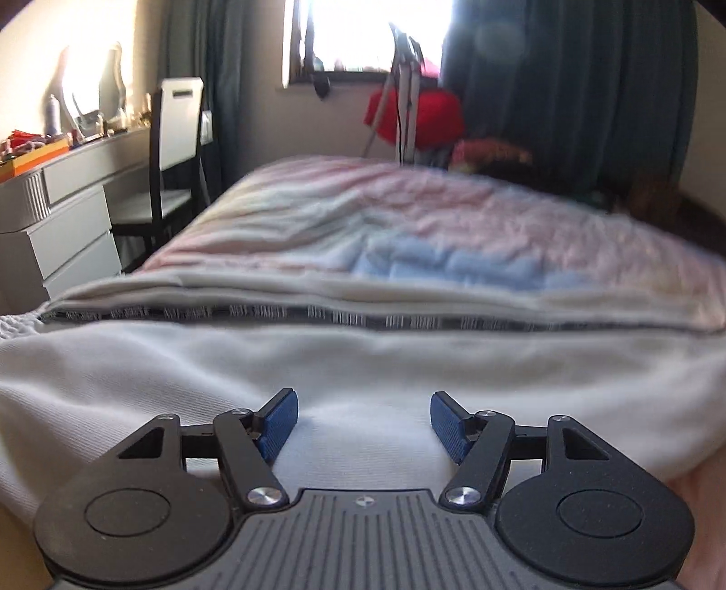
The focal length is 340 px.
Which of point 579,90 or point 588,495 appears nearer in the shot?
point 588,495

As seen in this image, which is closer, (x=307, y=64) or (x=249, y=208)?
(x=249, y=208)

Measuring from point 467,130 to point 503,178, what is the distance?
49.1 cm

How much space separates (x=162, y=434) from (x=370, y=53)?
1.949 metres

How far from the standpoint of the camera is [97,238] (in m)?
0.863

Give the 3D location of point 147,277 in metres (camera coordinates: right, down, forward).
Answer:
(-0.184, -0.032, 0.238)

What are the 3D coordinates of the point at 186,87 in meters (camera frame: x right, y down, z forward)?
(-0.720, -0.904, 0.966)

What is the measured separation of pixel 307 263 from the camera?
0.353 meters

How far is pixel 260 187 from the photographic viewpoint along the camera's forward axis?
55.6 centimetres

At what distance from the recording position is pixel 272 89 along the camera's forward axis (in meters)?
1.479

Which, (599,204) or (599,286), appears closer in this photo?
(599,286)

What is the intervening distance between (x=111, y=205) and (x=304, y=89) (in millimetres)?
1119

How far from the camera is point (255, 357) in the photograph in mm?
200

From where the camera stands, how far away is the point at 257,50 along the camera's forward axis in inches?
52.79

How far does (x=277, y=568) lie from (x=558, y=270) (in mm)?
483

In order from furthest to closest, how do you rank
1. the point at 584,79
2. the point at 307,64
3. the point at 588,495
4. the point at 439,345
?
1. the point at 307,64
2. the point at 584,79
3. the point at 439,345
4. the point at 588,495

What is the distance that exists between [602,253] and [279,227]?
0.541 meters

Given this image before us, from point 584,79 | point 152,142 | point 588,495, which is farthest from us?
point 584,79

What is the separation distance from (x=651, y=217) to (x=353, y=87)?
1.542m

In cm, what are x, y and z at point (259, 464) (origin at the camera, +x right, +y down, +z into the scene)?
(-2.6, 3.5, 7.2)

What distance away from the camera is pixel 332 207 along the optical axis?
478 mm

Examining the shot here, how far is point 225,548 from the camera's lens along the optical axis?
0.148 feet

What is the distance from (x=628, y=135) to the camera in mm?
1254
